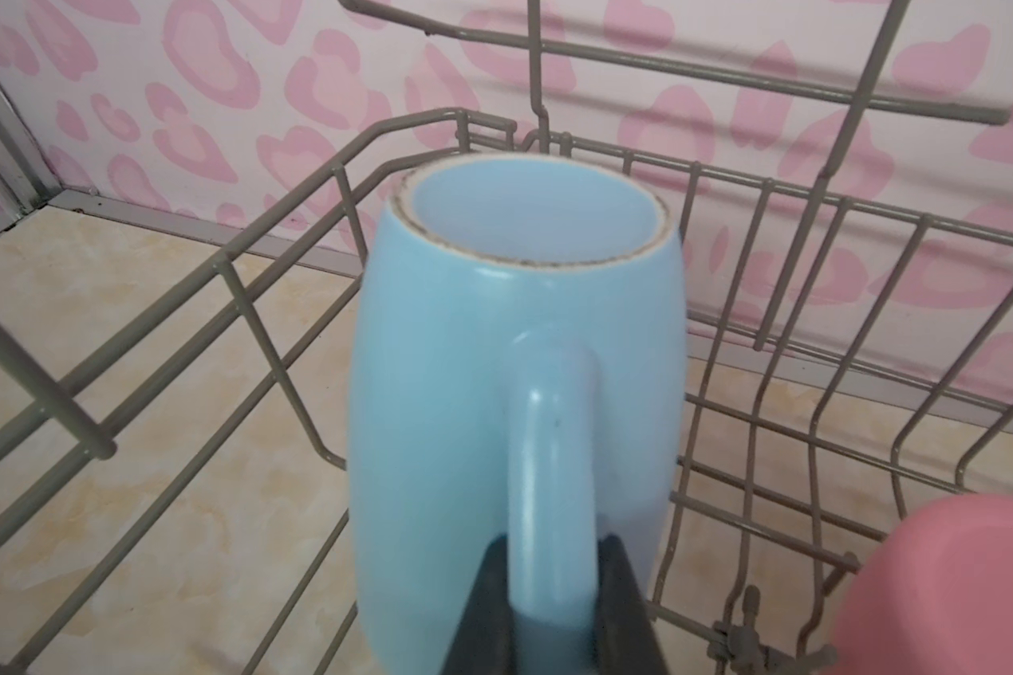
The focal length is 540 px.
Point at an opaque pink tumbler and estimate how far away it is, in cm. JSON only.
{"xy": [1012, 631], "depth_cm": 11.4}
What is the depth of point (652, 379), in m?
0.097
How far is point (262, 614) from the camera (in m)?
0.249
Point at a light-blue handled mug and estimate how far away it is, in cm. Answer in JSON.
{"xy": [518, 359], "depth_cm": 8.5}
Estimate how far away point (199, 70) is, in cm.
37.4
